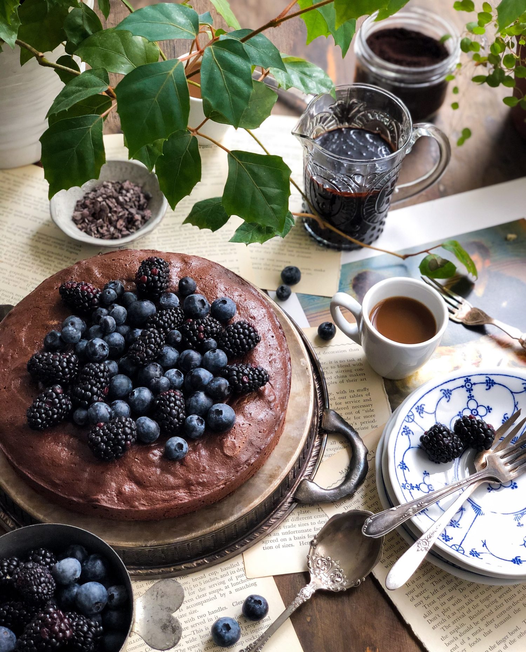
Looking at the white ceramic dish, how wide is it in inches?
Approximately 3.4 inches.
Looking at the white espresso cup, how wide is it in inches?
Approximately 2.7 inches.
Looking at the glass jar, how wide is it in inches?
Approximately 3.3 inches.
Looking at the glass pitcher, how wide is it in inches?
Approximately 5.0 inches.
How far into the scene is the glass jar, counting from the camera in inches?
Approximately 30.6 inches.
How far is the glass pitcher from where the picture was taken in inches?
Approximately 27.2 inches.
